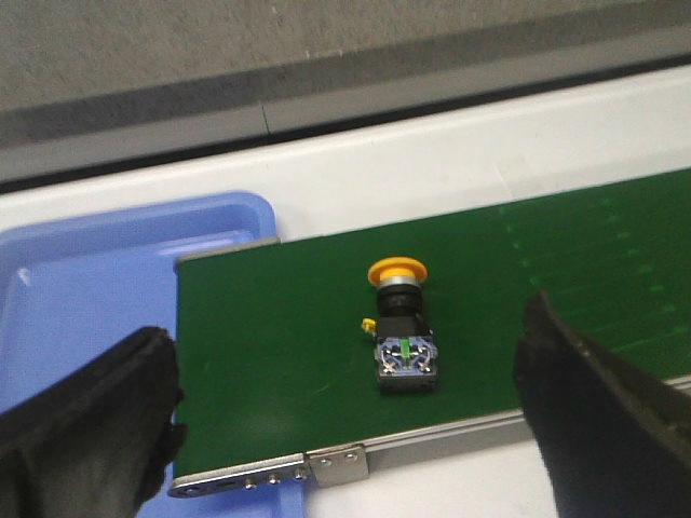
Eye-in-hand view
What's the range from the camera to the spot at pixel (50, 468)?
It's 0.068 metres away.
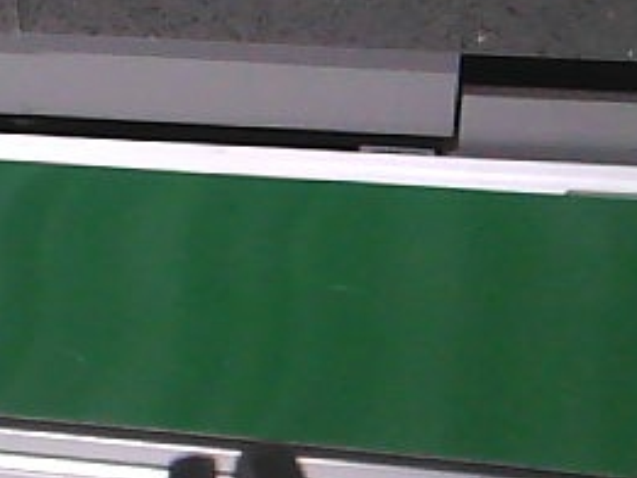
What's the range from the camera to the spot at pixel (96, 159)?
It's 0.594 metres away.
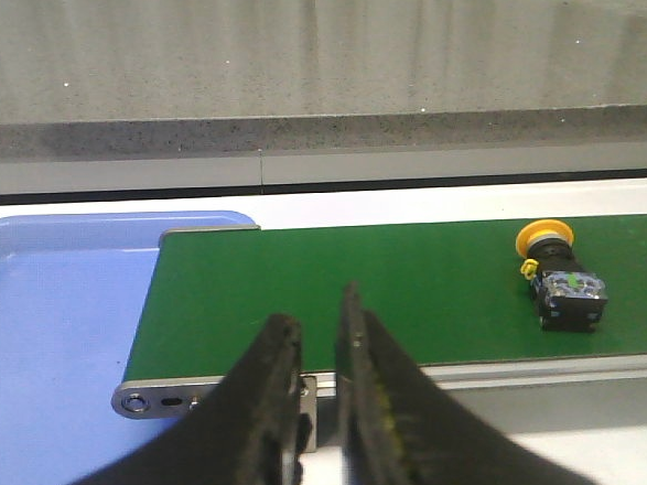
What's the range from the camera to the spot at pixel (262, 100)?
It's 0.599 metres away.
